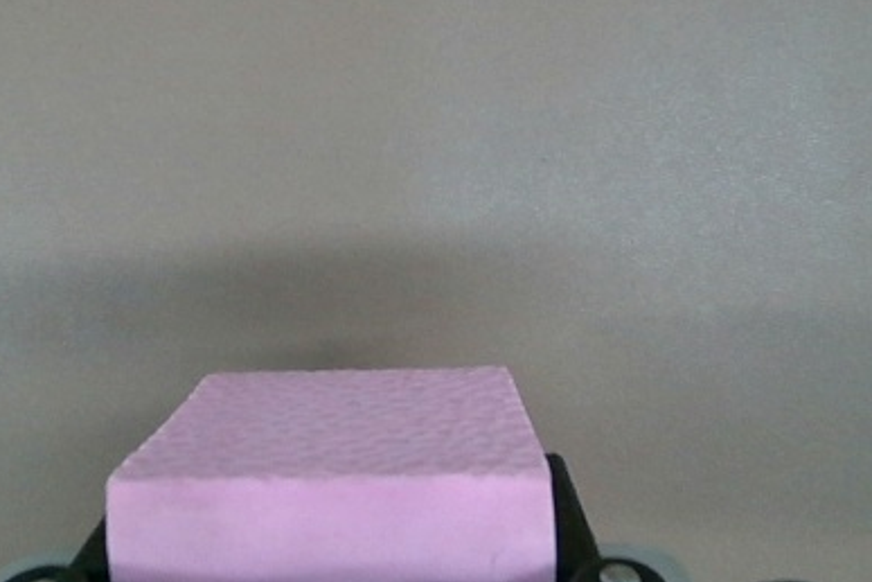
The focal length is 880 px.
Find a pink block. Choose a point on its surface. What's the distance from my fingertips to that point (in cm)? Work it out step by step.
Where the fingertips would meet: at (353, 488), depth ≈ 16.4 cm
Pink block: at (332, 538), depth ≈ 11.6 cm
Forward = object depth − fingertip depth = 11.6 − 16.4 = -4.8 cm
Right of the fingertips ≈ 0.0 cm
Down from the fingertips ≈ -1.1 cm
Straight-line distance = √(forward² + right² + down²) = √((-4.8)² + 0.0² + (-1.1)²) = 4.9 cm
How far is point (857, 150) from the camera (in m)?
0.285
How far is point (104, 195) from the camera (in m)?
0.313
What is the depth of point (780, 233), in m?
0.286
